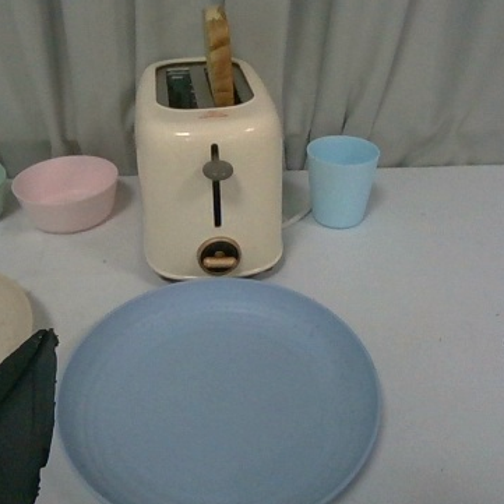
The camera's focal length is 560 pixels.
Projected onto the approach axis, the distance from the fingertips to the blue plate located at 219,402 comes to 0.203 metres.
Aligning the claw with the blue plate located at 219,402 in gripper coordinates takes 0.006 metres to the left and 0.256 metres down.
